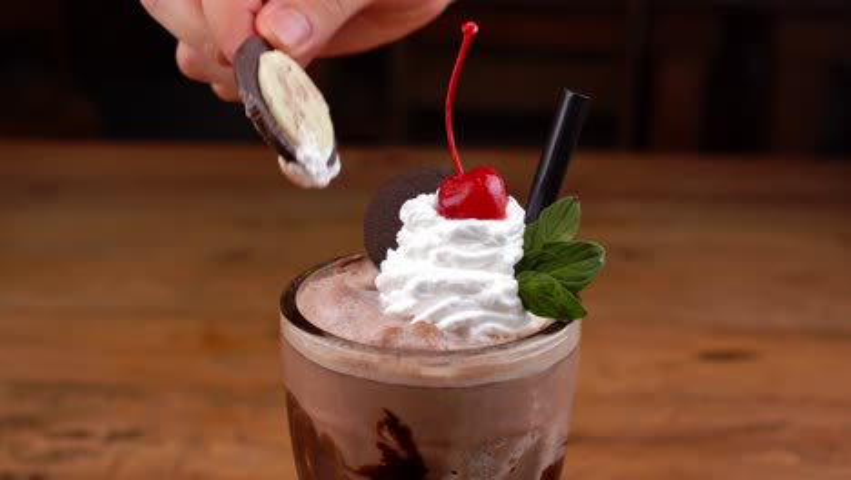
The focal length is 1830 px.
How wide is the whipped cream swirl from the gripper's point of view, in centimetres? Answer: The whipped cream swirl has a width of 4.7 cm.
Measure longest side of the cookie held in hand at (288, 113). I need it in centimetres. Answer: The actual length of the cookie held in hand at (288, 113) is close to 4.5 cm.
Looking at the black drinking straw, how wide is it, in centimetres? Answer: A gripper closing on the black drinking straw needs an opening of about 0.8 cm.
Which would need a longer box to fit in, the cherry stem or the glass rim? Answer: Comparing the cherry stem with the glass rim by longest dimension, the larger is the glass rim.
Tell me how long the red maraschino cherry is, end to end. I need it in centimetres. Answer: Physically, the red maraschino cherry is about 5.4 cm in length.
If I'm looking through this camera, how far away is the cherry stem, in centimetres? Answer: From the viewpoint of this photo, the cherry stem is 53.4 cm away.
